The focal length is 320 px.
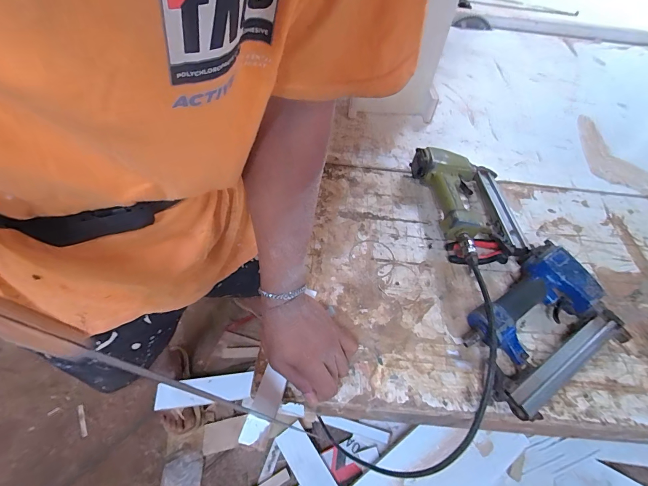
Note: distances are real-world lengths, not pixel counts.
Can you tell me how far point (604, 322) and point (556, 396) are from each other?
13.6cm

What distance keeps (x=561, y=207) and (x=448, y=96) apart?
0.399 m

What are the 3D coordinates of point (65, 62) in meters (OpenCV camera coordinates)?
(-0.101, -0.071, 0.128)

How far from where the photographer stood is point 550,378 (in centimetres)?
39.9

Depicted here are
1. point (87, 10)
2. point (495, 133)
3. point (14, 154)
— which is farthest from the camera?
point (495, 133)

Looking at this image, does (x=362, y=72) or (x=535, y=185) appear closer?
(x=362, y=72)

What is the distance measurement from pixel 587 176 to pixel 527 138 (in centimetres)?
15.0

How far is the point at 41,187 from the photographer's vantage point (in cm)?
22.7

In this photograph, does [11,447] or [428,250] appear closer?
[428,250]

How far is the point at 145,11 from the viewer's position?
0.121 meters

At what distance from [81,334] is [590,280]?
59.2 centimetres

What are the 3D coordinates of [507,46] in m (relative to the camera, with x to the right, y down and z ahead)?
(0.616, -0.659, 1.024)

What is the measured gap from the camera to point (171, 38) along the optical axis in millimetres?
134

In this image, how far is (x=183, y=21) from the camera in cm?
13.0

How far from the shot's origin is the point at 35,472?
0.992m

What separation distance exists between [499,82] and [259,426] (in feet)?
3.327

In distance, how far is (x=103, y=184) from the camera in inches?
9.57

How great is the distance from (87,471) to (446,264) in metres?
1.193

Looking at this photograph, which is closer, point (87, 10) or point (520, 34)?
point (87, 10)

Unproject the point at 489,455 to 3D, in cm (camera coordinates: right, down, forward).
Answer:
(49.1, 62.6, 95.0)

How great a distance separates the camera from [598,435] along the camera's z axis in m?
0.449

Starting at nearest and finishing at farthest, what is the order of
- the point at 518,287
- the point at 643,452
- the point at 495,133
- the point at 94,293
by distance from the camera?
the point at 94,293 < the point at 518,287 < the point at 495,133 < the point at 643,452

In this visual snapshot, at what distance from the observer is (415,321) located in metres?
0.464
